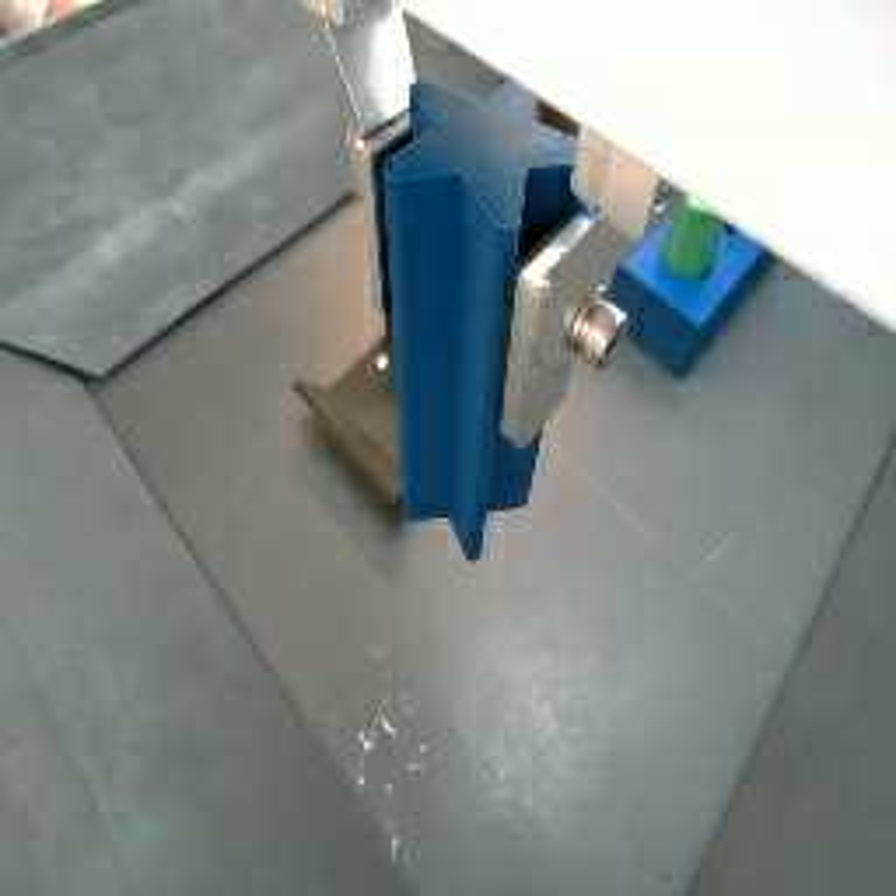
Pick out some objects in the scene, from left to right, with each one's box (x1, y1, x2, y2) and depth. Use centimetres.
1. blue block: [385, 84, 581, 560], 11.2 cm
2. blue block: [612, 220, 774, 374], 45.6 cm
3. green peg: [665, 196, 724, 280], 44.4 cm

